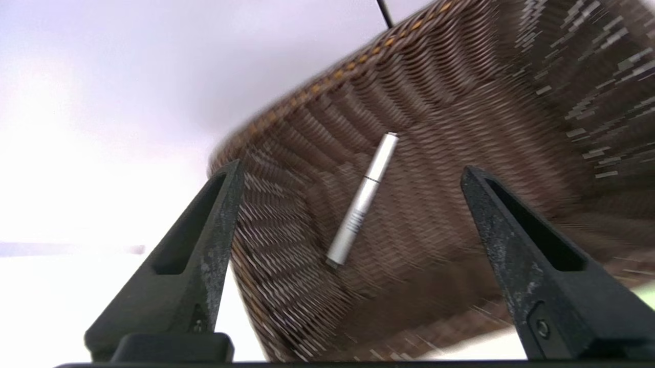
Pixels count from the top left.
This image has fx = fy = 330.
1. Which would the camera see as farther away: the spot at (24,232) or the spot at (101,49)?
The spot at (24,232).
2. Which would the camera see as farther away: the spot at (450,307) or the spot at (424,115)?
The spot at (424,115).
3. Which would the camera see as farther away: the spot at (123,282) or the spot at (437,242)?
The spot at (123,282).
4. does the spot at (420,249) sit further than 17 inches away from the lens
No.
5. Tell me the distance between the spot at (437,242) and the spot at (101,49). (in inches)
10.6 inches.
